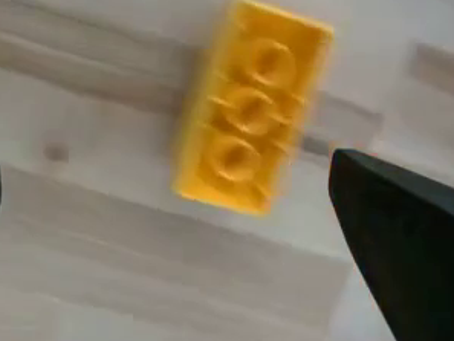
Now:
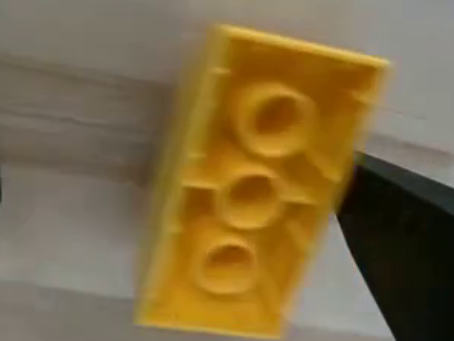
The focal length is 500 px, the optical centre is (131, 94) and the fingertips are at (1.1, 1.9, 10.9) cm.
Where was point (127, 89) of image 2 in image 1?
[169, 48]
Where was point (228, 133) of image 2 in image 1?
[240, 69]
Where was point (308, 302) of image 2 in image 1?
[285, 219]
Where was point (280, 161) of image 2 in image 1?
[273, 92]
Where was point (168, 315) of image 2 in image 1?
[193, 192]
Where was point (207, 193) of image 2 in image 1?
[224, 107]
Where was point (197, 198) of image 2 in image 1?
[218, 109]
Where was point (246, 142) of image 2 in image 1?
[252, 76]
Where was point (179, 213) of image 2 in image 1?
[206, 118]
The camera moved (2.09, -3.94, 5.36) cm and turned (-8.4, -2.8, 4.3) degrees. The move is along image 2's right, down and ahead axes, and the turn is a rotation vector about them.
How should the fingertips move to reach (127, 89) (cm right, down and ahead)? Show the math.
Same point in image 1: (169, 48)
Lens distortion: small
With the camera's turn undone = (169, 48) rotated by (8.4, 2.8, -4.3) degrees = (189, -32)
Shift in y = -32 - 89 = -121 px
Pixels from centre = -32 - 94 = -126 px
Depth = (focal length × move down - pixels from centre × move ahead) / shift = (500 × (-3.94) - (-126) × 5.36) / (-121) = (-1970 - (-675.36)) / (-121) = -1294.64 / (-121) = 10.7 cm
Right of the camera = (x - centre x) × depth / focal length = (127 - 131) × 10.7 / 500 = -0.1 cm
Down from the camera = (y - centre y) × depth / focal length = (89 - 94) × 10.7 / 500 = -0.1 cm
From the fingertips = (right, down, depth) - fingertips = (-0.1, -0.1, 10.7) - (1.1, 1.9, 10.9) = (-1.2, -2.0, -0.2) cm
Between the fingers? no
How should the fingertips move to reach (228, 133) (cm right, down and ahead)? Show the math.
Same point in image 1: (240, 69)
Lens distortion: small
With the camera's turn undone = (240, 69) rotated by (8.4, 2.8, -4.3) degrees = (263, -16)
Shift in y = -16 - 133 = -149 px
Pixels from centre = -16 - 94 = -110 px
Depth = (focal length × move down - pixels from centre × move ahead) / shift = (500 × (-3.94) - (-110) × 5.36) / (-149) = (-1970 - (-589.6)) / (-149) = -1380.4 / (-149) = 9.3 cm
Right of the camera = (x - centre x) × depth / focal length = (228 - 131) × 9.3 / 500 = 1.8 cm
Down from the camera = (y - centre y) × depth / focal length = (133 - 94) × 9.3 / 500 = 0.7 cm
From the fingertips = (right, down, depth) - fingertips = (1.8, 0.7, 9.3) - (1.1, 1.9, 10.9) = (0.7, -1.2, -1.6) cm
Between the fingers? maybe
